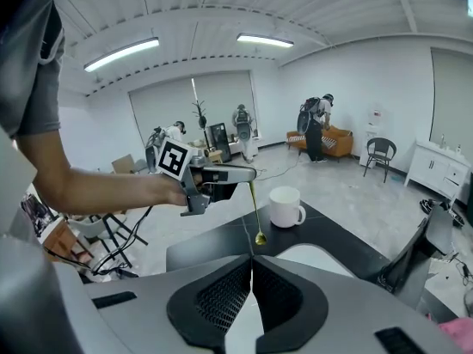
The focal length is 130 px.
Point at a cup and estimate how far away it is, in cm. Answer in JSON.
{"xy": [285, 207], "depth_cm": 31.7}
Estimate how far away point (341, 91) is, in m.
2.199
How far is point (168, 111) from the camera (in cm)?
272.9
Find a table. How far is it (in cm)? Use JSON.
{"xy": [204, 246], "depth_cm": 33.7}
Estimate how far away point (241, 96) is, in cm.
334.3
